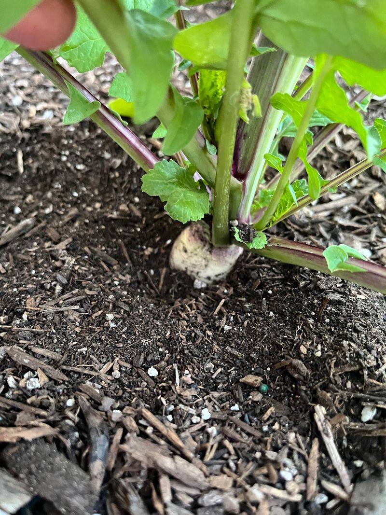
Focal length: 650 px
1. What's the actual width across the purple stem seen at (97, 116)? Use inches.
0.4 in
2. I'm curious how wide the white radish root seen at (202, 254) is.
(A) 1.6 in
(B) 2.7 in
(A) 1.6 in
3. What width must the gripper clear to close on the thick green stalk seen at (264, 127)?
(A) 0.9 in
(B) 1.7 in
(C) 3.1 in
(A) 0.9 in
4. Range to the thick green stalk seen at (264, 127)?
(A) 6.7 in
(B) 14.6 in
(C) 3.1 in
(B) 14.6 in
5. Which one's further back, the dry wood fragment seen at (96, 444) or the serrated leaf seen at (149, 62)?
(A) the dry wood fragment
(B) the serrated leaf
(A) the dry wood fragment
